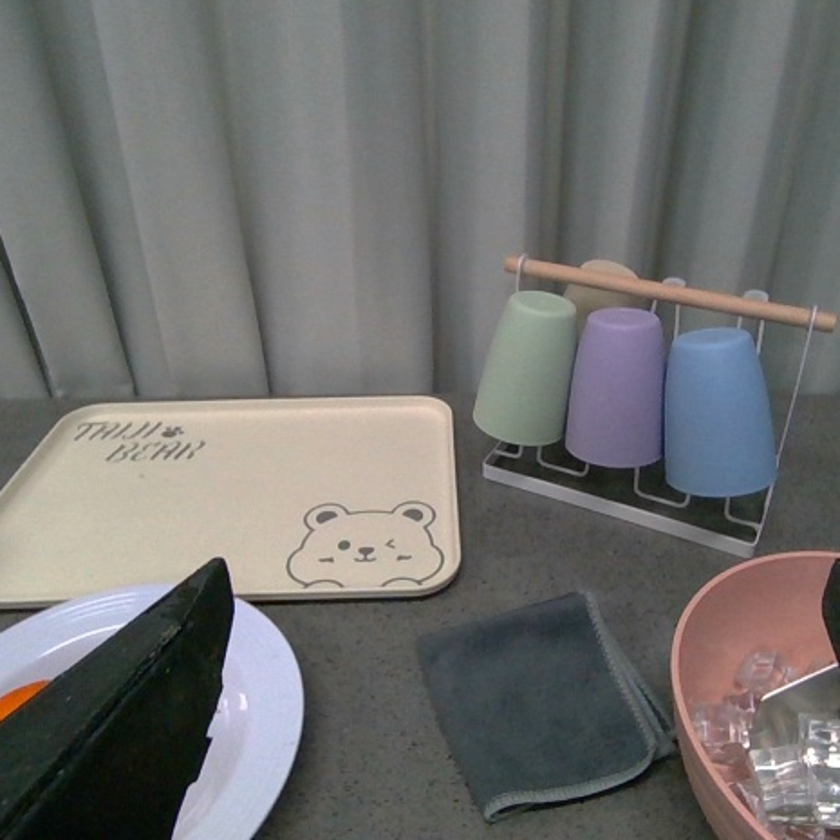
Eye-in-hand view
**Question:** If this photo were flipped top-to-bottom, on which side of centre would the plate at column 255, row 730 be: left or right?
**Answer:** left

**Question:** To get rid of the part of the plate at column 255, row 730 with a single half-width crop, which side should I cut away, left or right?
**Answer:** left

